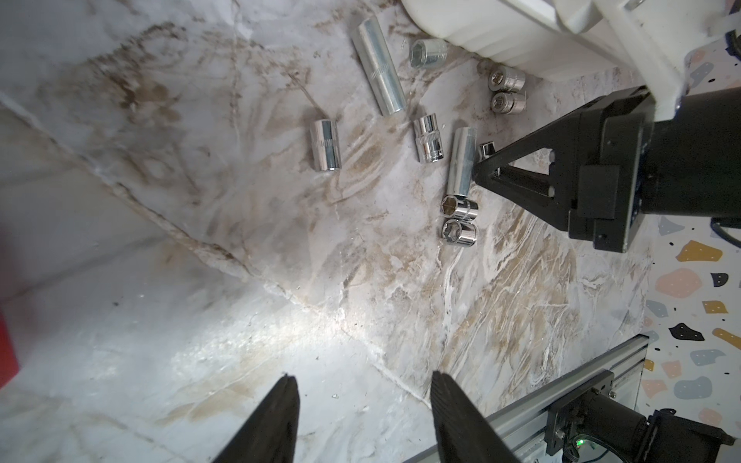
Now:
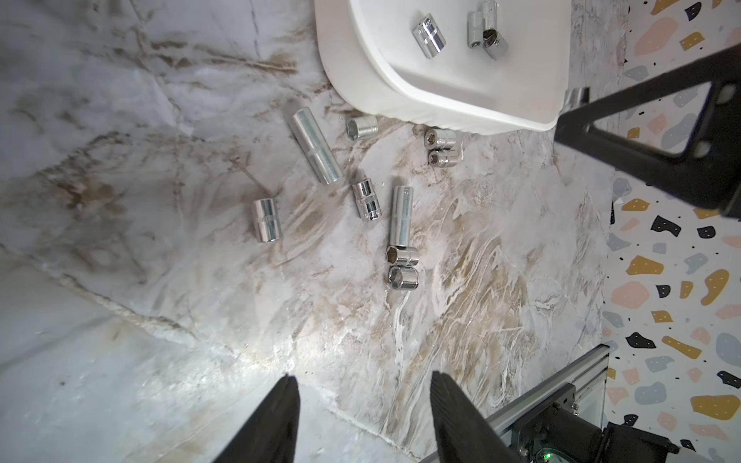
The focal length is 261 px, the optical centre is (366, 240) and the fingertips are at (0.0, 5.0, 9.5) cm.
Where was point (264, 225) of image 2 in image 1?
[324, 151]
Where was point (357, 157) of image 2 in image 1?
[419, 91]
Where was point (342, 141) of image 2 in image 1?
[405, 69]
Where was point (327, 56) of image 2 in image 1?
out of view
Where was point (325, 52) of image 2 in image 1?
out of view
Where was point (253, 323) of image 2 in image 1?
[306, 264]
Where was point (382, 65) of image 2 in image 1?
out of view
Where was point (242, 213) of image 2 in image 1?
[299, 139]
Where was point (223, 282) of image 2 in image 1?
[278, 214]
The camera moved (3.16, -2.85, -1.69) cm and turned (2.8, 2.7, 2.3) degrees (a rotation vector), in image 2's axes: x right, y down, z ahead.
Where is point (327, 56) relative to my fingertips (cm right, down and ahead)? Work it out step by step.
Same point in image 1: out of view, so can't triangulate
Depth ≈ 16.7 cm
Right of the camera ≈ -2.5 cm
Down from the camera ≈ -11.1 cm
Offset = (right, down, depth) − fingertips = (-2.5, -11.1, 16.7) − (0.0, 5.0, 9.5) = (-2.5, -16.1, 7.2) cm
Between the fingers? no
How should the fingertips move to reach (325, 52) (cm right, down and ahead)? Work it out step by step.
Same point in image 1: out of view, so can't triangulate
Depth ≈ 16.8 cm
Right of the camera ≈ -2.7 cm
Down from the camera ≈ -11.4 cm
Offset = (right, down, depth) − fingertips = (-2.7, -11.4, 16.8) − (0.0, 5.0, 9.5) = (-2.7, -16.4, 7.3) cm
Between the fingers? no
